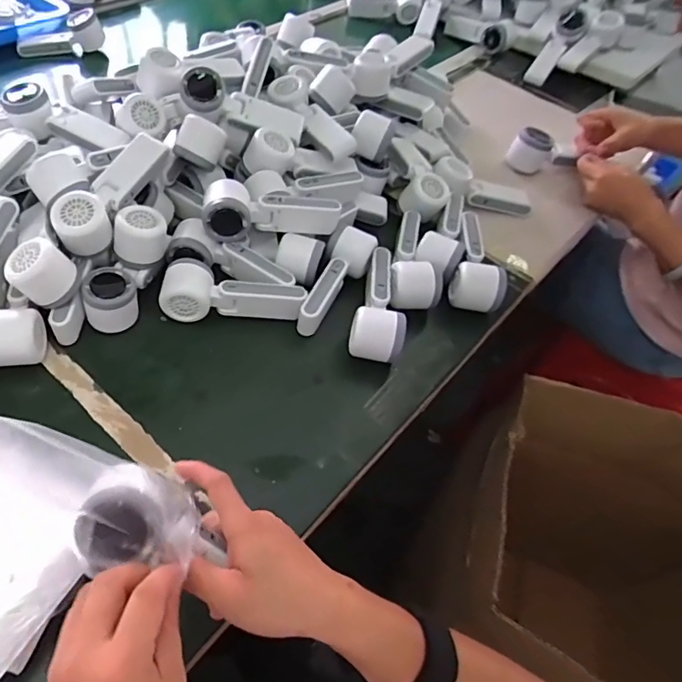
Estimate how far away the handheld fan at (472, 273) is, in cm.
67.1
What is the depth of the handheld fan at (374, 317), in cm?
61.2
